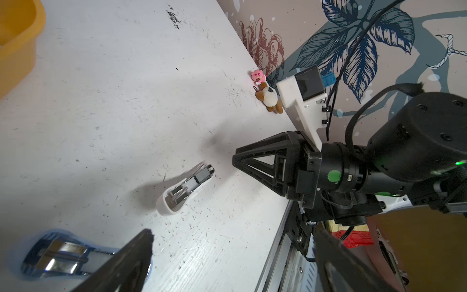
Question: How much space is there between your fingertips and the white stapler near column 185, row 188?
Answer: About 145 millimeters.

Question: The blue stapler near column 58, row 255: how do the jaws need to move on all three axes to get there?
Answer: Left by 126 millimeters; down by 34 millimeters; forward by 12 millimeters.

